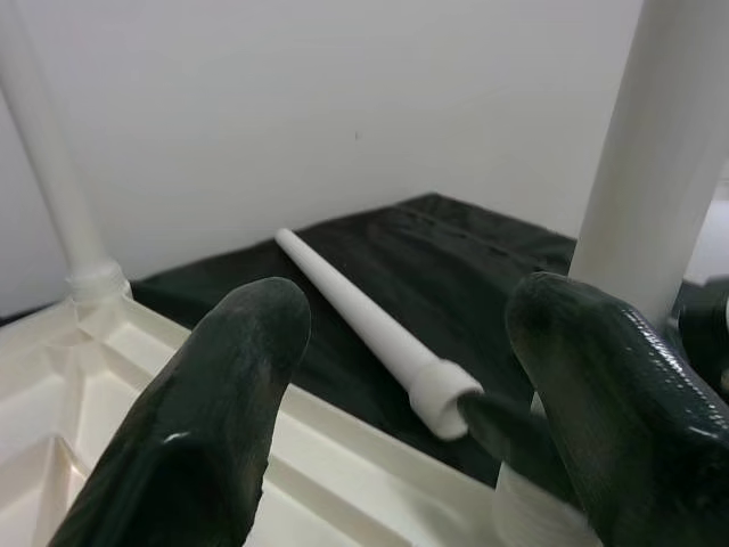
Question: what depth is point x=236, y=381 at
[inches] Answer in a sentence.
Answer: Point x=236, y=381 is at a depth of 2.5 inches.

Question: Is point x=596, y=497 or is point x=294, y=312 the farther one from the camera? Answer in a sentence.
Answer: From the camera's viewpoint, the farther of point x=596, y=497 and point x=294, y=312 is point x=294, y=312.

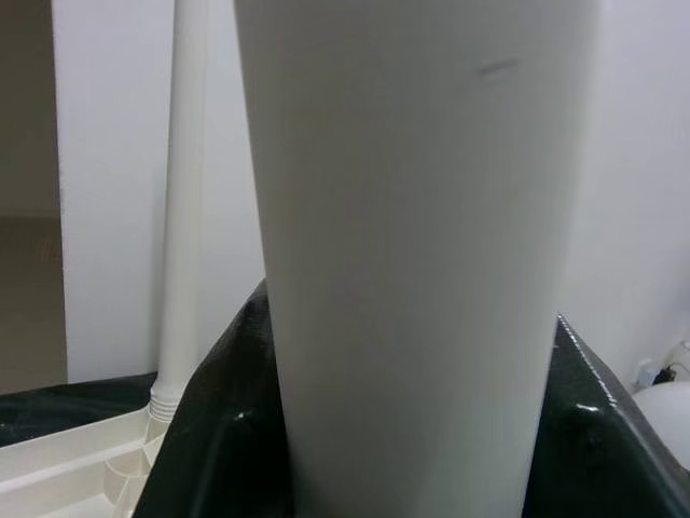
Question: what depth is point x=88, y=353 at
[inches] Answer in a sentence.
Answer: Point x=88, y=353 is at a depth of 17.0 inches.

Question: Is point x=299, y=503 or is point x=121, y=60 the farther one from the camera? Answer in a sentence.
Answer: From the camera's viewpoint, the farther of point x=299, y=503 and point x=121, y=60 is point x=121, y=60.

